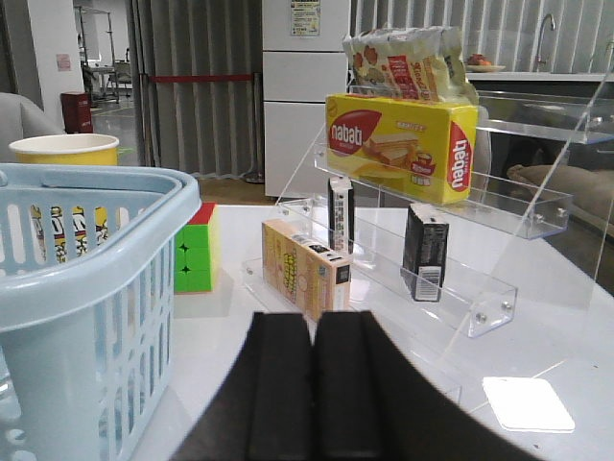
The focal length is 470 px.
How far from the surface at column 96, row 259 is the surface at column 68, row 202? I need it in inches.
Answer:
I get 8.1 in.
Compare the depth of the surface at column 352, row 215 and the surface at column 155, row 336; which is closer to the camera?
Answer:
Looks like the surface at column 155, row 336.
farther from camera: the surface at column 60, row 322 than the surface at column 68, row 202?
Answer:
no
Where along the depth axis is the surface at column 96, row 259, counting from the camera? I need it in inches.
Answer:
Approximately 8.9 in.
What's the camera's distance to the surface at column 591, row 376? I need it in inches.
Answer:
That's 17.5 in.
depth of the surface at column 22, row 436
I need it in inches.
Answer:
Approximately 9.9 in.
I'm wondering how far the surface at column 60, row 322 is from the surface at column 155, row 336. I need it in inches.
Answer:
approx 5.5 in
